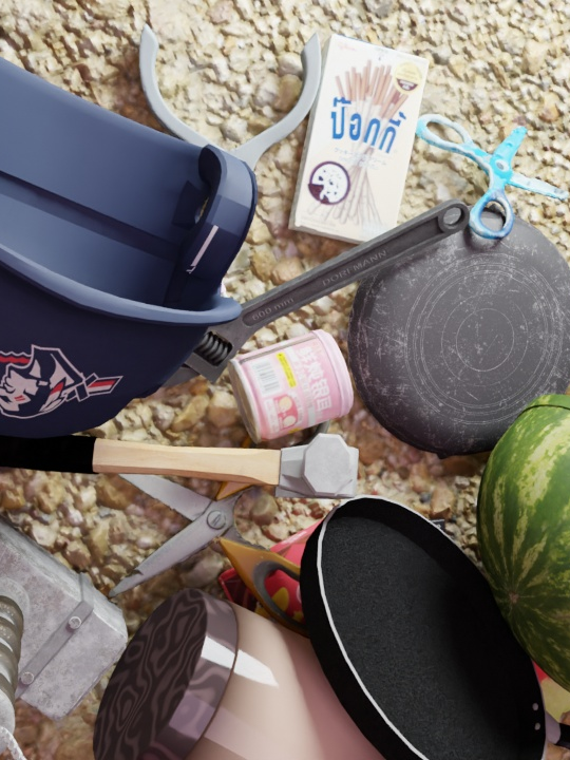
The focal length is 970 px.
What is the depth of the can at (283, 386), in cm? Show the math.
Opposite edges: (238, 403), (348, 367)
True size parallel to the image plane ≈ 8.5 cm
Size in the image = √((348 - 238)² + (403 - 367)²) = 116 px
Depth = focal length · true size / size in the image = 970 · 8.5 / 116 = 71.1 cm
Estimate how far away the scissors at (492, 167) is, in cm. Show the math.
Opposite edges: (429, 113), (506, 237)
True size parallel to the image plane ≈ 11.4 cm
Size in the image = √((506 - 429)² + (237 - 113)²) = 146 px
Depth = focal length · true size / size in the image = 970 · 11.4 / 146 = 75.7 cm
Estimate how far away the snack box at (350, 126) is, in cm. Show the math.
Opposite edges: (378, 45), (337, 239)
True size parallel to the image plane ≈ 15.4 cm
Size in the image = √((378 - 337)² + (239 - 45)²) = 198 px
Depth = focal length · true size / size in the image = 970 · 15.4 / 198 = 75.4 cm
